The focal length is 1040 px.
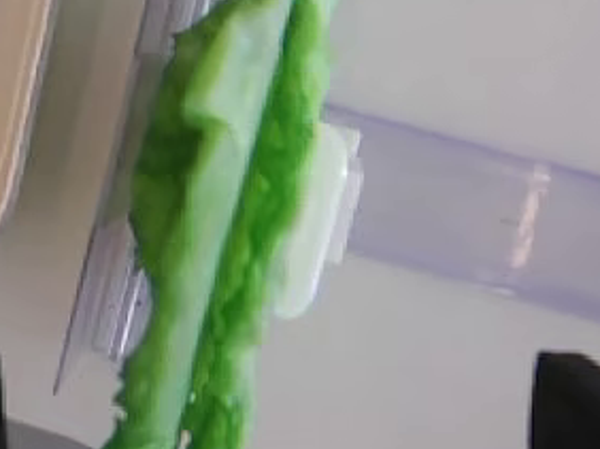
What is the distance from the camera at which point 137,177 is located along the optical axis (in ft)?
0.80

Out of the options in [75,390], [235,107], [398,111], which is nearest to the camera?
[235,107]

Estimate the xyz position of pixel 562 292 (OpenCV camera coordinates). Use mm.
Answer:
(64, 17, 257)

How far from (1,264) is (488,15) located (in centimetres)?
13.6

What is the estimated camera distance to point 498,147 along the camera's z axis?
250 millimetres

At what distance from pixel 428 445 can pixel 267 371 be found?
0.05 metres

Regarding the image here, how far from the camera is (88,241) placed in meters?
0.26

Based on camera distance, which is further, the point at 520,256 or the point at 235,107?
the point at 520,256

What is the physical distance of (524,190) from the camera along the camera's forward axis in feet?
0.83

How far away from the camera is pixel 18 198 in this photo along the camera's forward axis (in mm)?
261

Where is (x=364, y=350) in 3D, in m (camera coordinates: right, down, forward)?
(0.016, 0.032, 0.265)

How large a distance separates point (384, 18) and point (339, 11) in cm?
1.1

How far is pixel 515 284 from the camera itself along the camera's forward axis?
0.26 metres

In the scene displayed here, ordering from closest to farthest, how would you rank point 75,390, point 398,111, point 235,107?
1. point 235,107
2. point 398,111
3. point 75,390

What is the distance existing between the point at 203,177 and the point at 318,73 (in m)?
0.04

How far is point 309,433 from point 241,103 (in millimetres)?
155

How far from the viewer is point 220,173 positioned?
0.13m

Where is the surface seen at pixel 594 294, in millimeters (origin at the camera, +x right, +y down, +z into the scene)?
(72, 17, 257)

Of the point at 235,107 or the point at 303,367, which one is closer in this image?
the point at 235,107

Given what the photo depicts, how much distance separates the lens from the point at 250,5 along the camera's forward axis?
132 mm

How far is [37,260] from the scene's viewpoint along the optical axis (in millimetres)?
265

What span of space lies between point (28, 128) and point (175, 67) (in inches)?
1.42

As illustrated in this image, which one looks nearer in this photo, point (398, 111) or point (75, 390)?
point (398, 111)
